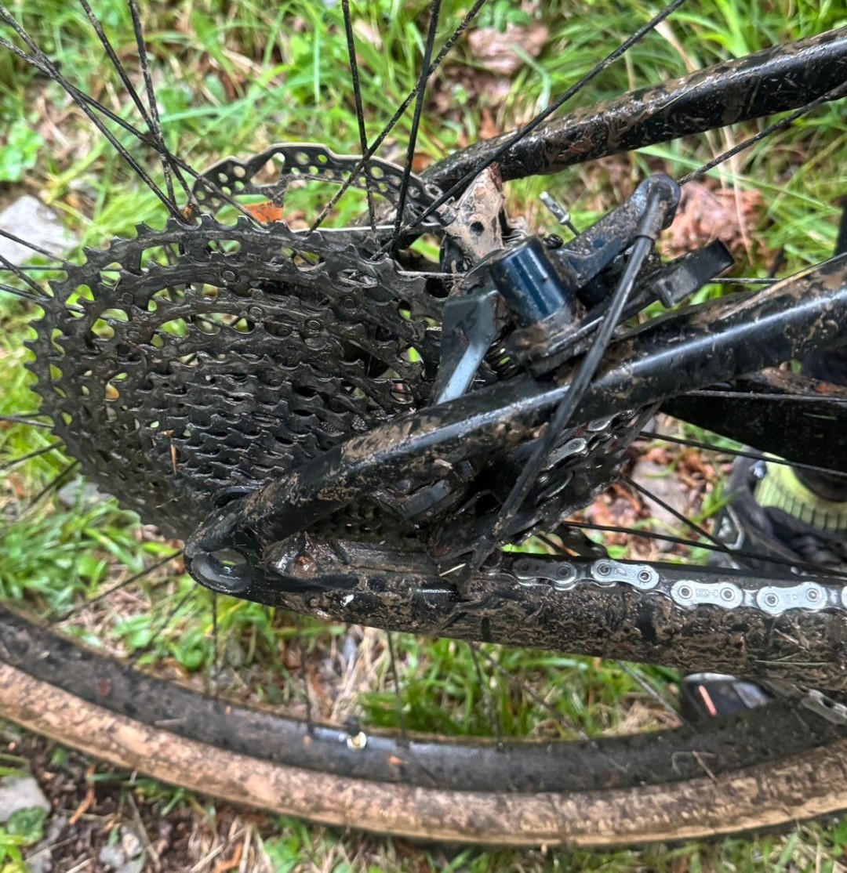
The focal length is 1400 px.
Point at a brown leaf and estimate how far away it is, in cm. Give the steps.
Pixel: (714, 217)
Endpoints: (667, 230), (762, 204)
Size in pixels = √((762 - 667)² + (230 - 204)²) = 98 px
Real size ≈ 4.9 cm
Depth = focal length × real size / size in pixels = 1400 × 4.9 / 98 = 70.0 cm
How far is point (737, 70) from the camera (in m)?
0.44
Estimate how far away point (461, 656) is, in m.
0.61
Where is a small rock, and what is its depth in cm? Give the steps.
Pixel: (661, 490)
Endpoints: (641, 461), (681, 523)
Size in pixels = √((681 - 641)² + (523 - 461)²) = 74 px
Real size ≈ 3.5 cm
Depth = focal length × real size / size in pixels = 1400 × 3.5 / 74 = 66.2 cm
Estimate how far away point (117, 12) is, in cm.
72.9
